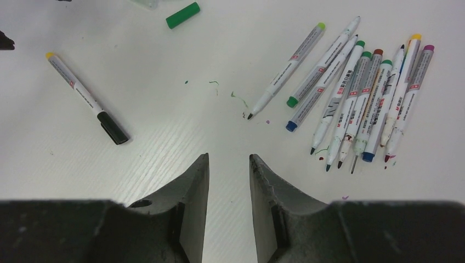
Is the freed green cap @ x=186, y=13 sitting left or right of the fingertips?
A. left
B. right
A.
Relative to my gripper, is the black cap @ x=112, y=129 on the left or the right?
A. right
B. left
B.
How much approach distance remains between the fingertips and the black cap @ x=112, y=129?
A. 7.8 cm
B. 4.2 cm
A.
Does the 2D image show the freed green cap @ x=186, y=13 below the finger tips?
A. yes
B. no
B.
